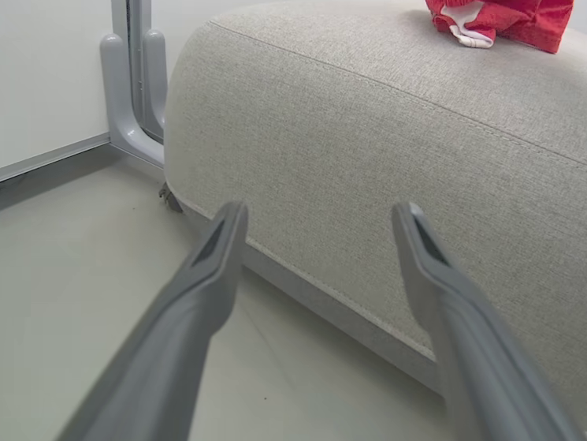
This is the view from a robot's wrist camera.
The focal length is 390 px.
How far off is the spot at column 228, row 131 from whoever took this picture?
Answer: 39.5 cm
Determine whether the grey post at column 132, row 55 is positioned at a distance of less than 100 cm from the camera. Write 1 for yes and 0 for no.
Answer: 1
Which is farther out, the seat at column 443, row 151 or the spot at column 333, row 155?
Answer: the spot at column 333, row 155
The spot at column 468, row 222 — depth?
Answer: 28.1 cm
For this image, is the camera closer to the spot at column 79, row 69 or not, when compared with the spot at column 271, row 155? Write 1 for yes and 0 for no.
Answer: 0
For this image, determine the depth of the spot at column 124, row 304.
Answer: 51.1 cm
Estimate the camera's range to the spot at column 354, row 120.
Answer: 31.3 cm
